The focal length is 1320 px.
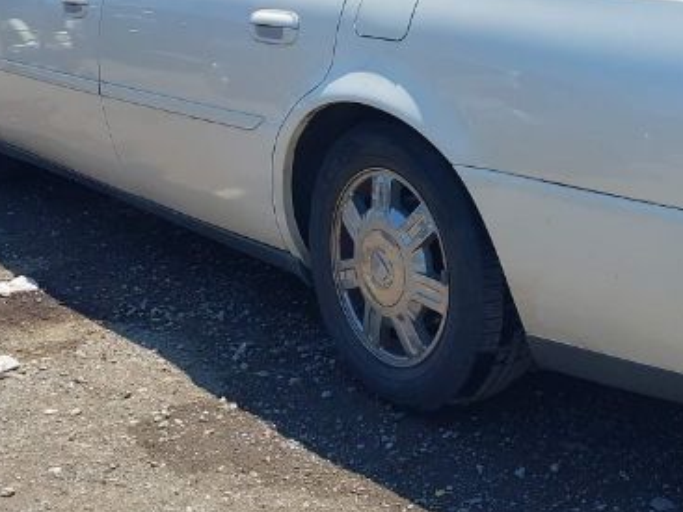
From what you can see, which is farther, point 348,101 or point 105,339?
point 105,339

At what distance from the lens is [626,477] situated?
10.2 ft

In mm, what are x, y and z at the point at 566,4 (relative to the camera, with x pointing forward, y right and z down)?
(2778, 482, -539)

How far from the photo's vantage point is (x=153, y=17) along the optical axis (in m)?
4.10

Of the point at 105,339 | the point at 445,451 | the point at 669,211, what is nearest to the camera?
the point at 669,211

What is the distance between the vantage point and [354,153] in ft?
11.1

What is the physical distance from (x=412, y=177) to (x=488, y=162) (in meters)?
0.31

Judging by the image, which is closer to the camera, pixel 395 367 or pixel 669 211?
pixel 669 211

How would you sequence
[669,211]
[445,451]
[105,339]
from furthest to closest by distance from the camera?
[105,339] → [445,451] → [669,211]

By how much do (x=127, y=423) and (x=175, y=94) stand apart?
1.02m

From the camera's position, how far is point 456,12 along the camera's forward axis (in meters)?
3.02

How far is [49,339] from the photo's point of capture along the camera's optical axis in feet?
13.8

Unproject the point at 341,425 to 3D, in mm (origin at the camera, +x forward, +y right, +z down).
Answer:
(3494, 5, 435)

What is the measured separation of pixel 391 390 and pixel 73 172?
1.99 meters

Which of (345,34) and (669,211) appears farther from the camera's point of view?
(345,34)

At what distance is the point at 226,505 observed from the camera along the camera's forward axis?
3138mm

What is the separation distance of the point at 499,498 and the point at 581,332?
1.52 ft

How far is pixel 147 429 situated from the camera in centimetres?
356

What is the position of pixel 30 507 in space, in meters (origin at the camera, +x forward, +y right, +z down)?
(3.19, -0.70, 0.57)

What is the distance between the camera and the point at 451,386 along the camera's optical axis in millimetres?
3284

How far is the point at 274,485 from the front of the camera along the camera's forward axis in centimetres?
322

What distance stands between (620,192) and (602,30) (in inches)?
13.5

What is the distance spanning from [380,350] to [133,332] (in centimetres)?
102
